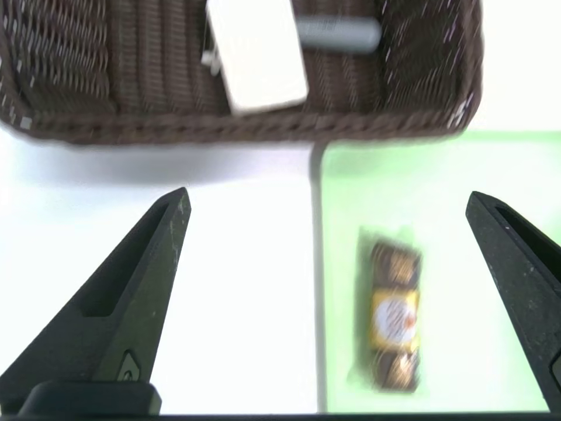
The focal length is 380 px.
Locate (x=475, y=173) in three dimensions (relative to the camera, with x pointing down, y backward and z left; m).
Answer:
(-0.033, -0.330, -0.176)

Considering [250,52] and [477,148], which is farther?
[477,148]

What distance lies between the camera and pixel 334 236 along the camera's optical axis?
1.043 feet

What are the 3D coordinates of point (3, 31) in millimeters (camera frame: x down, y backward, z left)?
(-102, -221, 157)

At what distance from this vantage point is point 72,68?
274 mm

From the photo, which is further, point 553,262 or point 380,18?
point 380,18

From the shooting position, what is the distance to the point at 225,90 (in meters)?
0.318

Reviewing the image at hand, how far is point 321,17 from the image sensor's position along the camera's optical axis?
329mm

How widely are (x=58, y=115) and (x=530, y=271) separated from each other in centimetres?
23.8

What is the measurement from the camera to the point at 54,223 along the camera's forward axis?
310 mm

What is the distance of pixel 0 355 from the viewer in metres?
0.299

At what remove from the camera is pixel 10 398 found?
2.40 inches

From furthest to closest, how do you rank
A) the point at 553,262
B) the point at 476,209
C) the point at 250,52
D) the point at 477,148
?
the point at 477,148, the point at 250,52, the point at 476,209, the point at 553,262

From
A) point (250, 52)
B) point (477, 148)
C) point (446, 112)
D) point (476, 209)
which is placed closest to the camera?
point (476, 209)

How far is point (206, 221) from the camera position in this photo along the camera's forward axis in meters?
0.316

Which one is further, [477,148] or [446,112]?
[477,148]

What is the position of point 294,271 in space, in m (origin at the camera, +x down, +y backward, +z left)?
(0.051, -0.316, -0.012)

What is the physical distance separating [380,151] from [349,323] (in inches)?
5.90

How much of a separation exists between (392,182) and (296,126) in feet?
0.451

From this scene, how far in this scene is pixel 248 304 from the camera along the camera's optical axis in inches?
12.28

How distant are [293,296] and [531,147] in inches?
10.14

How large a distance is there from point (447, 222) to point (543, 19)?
0.758ft

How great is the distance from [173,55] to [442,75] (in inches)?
8.37
